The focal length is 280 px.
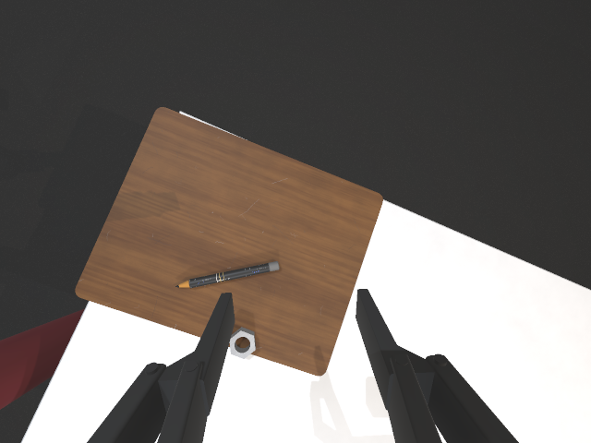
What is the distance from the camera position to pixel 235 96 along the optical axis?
1109 mm

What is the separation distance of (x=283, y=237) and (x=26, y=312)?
1.10 metres

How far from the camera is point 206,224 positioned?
39.3 centimetres

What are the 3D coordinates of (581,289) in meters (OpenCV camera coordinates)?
(0.465, 0.111, 0.460)

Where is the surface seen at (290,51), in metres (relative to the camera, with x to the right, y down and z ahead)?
(-0.021, -0.695, 1.151)

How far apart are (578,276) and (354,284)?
1.43m

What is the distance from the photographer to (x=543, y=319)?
447mm

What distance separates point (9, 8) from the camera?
1029 mm

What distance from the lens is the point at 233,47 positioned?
1.12m

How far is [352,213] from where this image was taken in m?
0.42

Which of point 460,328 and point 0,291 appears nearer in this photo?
point 460,328

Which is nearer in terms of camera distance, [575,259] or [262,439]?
[262,439]

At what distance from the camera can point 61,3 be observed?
1.05m

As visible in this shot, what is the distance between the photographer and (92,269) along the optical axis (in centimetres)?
37.1

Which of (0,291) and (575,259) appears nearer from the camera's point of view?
(0,291)

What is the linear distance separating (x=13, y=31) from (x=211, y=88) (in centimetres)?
72.2

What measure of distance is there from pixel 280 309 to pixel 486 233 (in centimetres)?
115.8
